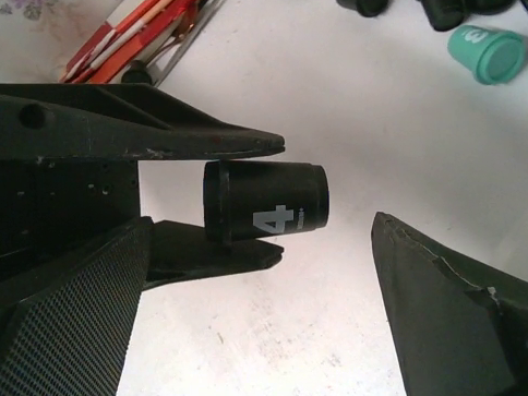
The green cup at pixel (493,54) — how wide is it in reality? In mm, please. A rough figure will do. Digits only.
34
